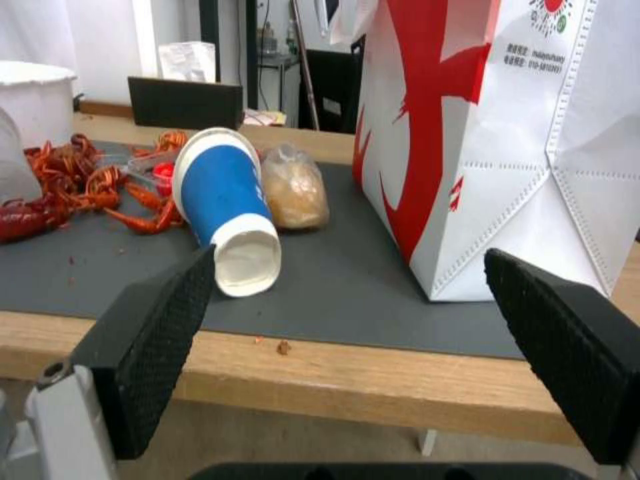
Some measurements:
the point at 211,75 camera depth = 74.0 cm
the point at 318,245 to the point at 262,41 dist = 163.4 cm
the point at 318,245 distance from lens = 35.6 cm
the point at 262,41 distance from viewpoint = 174.1 cm
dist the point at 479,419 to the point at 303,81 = 267.9 cm
